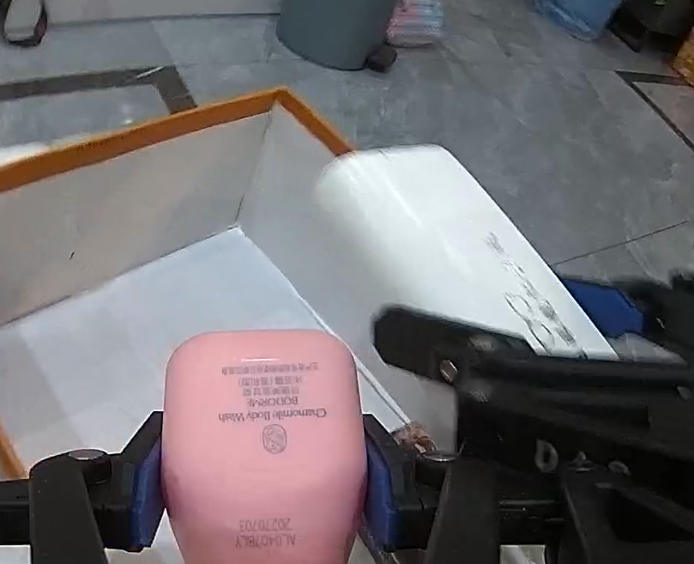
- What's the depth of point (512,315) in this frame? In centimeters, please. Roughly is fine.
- 17cm
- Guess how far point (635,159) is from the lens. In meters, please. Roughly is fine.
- 1.60m
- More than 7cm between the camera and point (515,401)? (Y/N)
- Y
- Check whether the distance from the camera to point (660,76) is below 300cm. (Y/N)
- Y
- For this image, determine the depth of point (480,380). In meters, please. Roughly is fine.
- 0.13m
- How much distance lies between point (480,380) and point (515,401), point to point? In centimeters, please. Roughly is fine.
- 1cm
